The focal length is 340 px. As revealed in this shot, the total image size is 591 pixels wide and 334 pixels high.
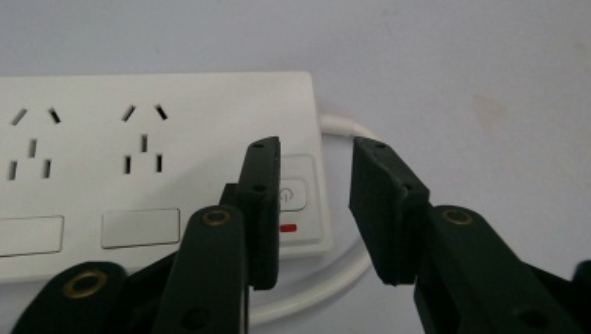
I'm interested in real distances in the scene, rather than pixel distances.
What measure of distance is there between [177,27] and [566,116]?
234 mm

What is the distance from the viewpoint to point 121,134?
14.4 centimetres

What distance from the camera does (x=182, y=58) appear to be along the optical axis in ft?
0.598

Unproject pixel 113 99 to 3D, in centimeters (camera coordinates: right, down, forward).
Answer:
(-8.0, -3.0, 14.8)

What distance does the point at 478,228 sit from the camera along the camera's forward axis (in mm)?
73

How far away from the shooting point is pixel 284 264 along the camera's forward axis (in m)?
0.161

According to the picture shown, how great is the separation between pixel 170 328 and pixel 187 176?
0.098m

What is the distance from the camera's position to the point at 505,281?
0.059 m

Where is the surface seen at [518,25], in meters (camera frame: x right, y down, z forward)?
(0.144, -0.092, 0.219)

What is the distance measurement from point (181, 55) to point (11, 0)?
0.311 feet

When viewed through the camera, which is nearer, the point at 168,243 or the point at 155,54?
the point at 168,243

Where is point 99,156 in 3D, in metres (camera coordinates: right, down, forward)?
(-0.082, -0.005, 0.140)

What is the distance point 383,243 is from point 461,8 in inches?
7.70

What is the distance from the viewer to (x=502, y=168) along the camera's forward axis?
0.189 metres

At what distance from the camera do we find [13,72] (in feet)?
0.554

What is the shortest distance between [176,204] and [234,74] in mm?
65

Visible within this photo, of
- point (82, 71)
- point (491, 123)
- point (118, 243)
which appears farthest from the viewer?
point (491, 123)

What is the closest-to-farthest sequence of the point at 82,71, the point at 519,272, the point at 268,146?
the point at 519,272 < the point at 268,146 < the point at 82,71

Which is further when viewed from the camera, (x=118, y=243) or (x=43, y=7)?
(x=43, y=7)

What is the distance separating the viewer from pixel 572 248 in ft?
0.594

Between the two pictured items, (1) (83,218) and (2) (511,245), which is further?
(2) (511,245)

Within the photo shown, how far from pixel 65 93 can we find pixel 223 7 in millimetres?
97

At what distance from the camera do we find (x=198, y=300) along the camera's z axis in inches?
2.16
